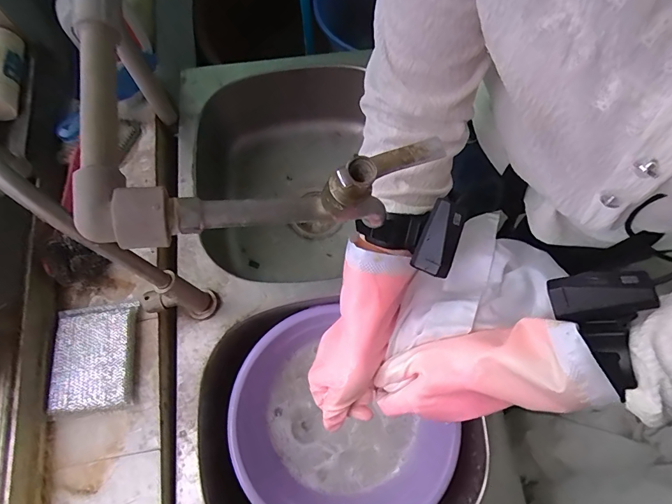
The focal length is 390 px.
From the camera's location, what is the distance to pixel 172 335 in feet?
1.636

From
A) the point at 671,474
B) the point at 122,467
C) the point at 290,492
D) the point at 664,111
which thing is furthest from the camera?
the point at 671,474

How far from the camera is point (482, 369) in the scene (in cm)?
34.4

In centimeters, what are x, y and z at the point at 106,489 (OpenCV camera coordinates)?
(-25.5, 26.5, 43.6)

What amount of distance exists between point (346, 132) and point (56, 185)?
1.682ft

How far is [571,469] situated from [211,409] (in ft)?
1.854

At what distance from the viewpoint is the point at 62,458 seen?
448 mm

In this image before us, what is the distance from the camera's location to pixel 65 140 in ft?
1.755

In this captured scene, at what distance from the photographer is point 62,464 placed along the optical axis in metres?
0.446

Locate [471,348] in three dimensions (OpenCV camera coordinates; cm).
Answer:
(12.5, 8.9, 36.2)

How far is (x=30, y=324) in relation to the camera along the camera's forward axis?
46.2cm

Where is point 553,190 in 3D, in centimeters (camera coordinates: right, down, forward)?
(19.0, -5.4, 34.2)

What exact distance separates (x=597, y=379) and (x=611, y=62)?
222 mm

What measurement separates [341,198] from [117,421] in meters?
0.412

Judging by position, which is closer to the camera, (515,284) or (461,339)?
(461,339)

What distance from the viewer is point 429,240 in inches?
14.27

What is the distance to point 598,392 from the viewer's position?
0.300m

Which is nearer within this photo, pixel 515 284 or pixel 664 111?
pixel 664 111

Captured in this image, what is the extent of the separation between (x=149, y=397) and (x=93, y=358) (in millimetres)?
81

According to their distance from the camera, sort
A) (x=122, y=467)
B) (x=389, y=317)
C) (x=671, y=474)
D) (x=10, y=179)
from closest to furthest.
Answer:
(x=10, y=179)
(x=389, y=317)
(x=122, y=467)
(x=671, y=474)

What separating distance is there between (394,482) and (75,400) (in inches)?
16.34

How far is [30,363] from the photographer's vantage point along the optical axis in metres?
0.453

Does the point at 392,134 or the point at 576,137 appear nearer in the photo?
the point at 576,137
